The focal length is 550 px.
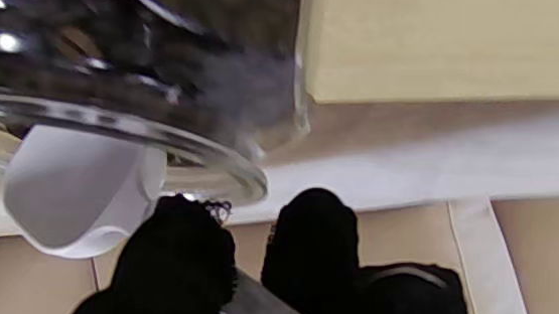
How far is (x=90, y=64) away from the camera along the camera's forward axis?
0.379ft

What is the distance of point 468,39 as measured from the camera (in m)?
0.338

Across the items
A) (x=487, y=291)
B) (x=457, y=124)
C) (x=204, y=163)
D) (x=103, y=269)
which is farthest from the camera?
(x=103, y=269)

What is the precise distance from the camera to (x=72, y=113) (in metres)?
0.119

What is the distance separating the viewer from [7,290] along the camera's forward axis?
2.030ft

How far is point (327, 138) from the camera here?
0.511 meters

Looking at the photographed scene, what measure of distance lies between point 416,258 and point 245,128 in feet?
1.075

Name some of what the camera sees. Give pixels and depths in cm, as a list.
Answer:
- white scoop (83, 194): 12.8 cm

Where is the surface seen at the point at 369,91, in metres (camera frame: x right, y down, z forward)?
(0.067, -0.048, 0.426)

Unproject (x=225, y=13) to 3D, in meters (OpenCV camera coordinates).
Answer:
(-0.011, -0.029, 0.121)

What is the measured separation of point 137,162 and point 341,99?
1.078 ft

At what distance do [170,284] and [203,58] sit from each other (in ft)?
0.186

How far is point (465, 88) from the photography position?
399 millimetres

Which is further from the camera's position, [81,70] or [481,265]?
[481,265]

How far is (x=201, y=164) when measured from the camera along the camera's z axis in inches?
5.44

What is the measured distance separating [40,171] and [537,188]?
37.0 cm

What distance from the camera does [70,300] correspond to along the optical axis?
0.590 meters

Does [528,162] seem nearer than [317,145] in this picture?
Yes
